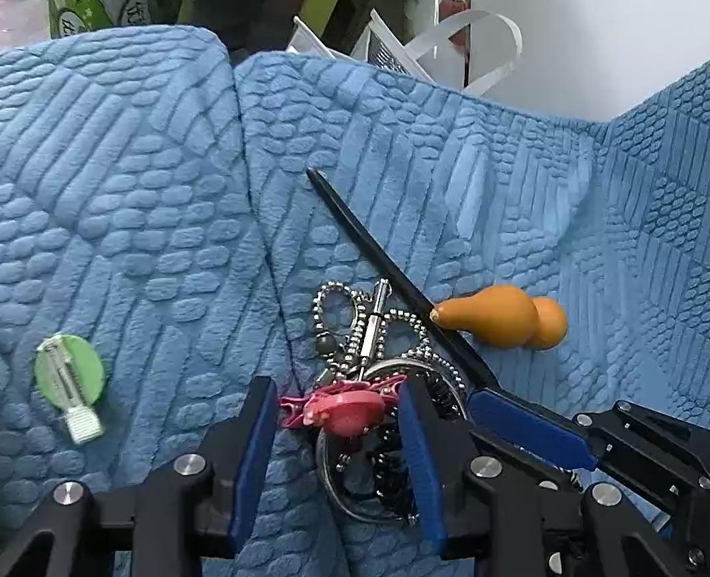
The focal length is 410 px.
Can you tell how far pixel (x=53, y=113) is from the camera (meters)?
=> 0.134
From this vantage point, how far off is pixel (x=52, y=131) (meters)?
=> 0.132
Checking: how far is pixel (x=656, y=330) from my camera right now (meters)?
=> 0.299
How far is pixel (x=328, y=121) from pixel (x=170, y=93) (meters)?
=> 0.078
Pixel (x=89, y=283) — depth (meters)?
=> 0.124
